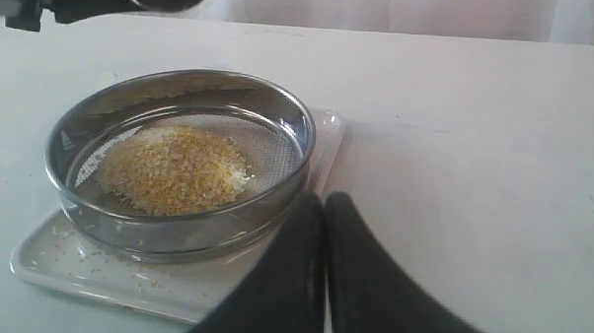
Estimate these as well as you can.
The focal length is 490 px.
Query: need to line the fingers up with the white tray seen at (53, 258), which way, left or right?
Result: left
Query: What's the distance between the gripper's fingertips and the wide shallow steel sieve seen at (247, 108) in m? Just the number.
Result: 0.354
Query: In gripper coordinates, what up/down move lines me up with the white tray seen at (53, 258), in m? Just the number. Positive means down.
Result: 0.146
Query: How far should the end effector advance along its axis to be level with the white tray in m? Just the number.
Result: 0.180
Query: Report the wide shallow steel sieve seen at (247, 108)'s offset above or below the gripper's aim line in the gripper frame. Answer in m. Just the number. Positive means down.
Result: 0.096
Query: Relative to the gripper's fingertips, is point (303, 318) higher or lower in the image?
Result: lower
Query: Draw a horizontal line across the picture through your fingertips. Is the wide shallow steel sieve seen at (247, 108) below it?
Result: no
